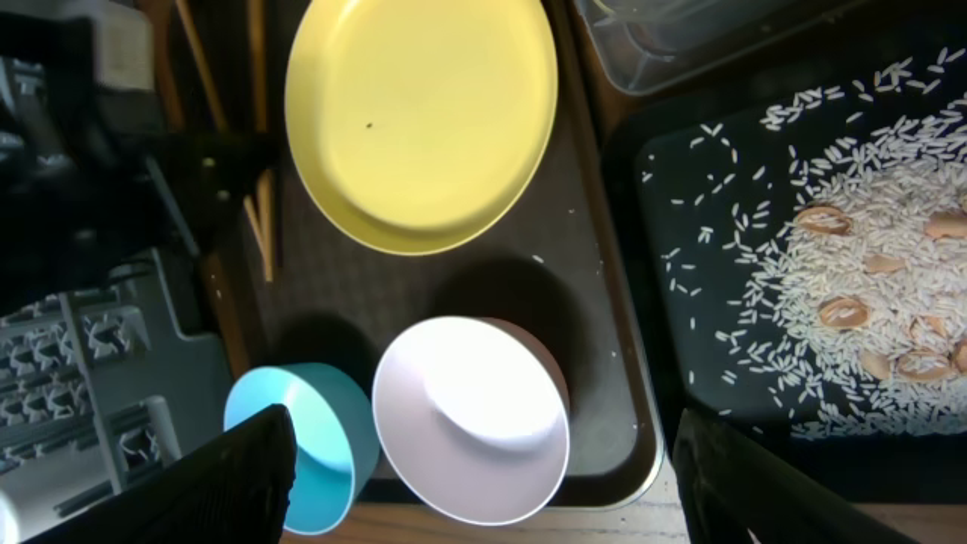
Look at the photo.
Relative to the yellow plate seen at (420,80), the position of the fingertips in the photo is lower.
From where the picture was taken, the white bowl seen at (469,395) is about 12.3 in away.
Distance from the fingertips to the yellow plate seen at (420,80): 10.1 in.
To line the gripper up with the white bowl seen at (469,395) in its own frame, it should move 0.3 in to the left and 5.2 in down.
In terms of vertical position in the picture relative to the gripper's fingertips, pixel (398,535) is further down.
